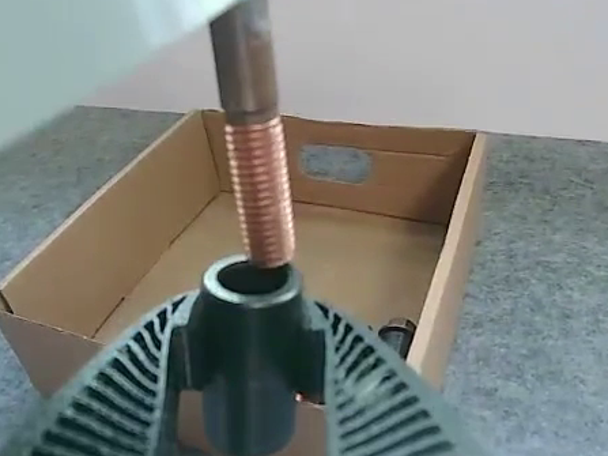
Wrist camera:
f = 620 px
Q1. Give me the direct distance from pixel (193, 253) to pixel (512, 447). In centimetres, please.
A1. 19.7 cm

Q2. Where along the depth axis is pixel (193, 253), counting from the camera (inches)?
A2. 14.4 in

